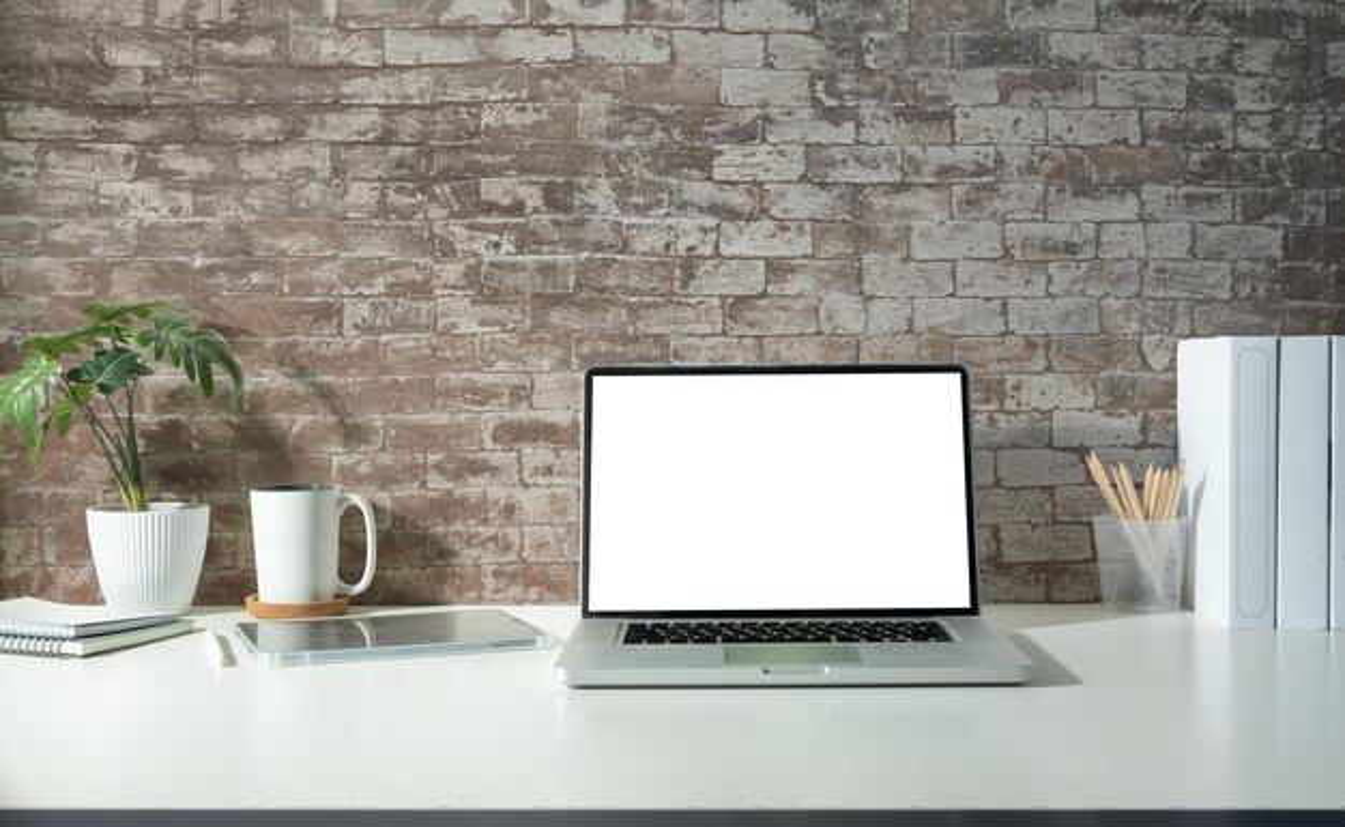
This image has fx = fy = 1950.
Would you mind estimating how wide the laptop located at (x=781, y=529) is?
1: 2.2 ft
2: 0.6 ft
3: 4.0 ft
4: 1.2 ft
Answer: 4
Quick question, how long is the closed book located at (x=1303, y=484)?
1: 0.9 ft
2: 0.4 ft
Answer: 1
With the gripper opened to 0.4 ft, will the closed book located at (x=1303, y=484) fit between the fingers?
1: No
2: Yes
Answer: 2
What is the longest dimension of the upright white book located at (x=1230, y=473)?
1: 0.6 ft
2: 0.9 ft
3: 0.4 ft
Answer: 2
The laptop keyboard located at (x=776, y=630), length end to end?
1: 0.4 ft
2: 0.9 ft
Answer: 2
